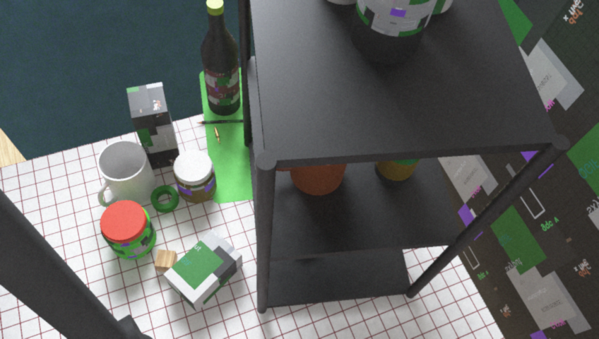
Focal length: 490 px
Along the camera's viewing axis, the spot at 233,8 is 138.5 cm out.
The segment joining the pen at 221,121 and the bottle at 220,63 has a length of 17.3 cm.
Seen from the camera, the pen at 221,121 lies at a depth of 112.6 cm.
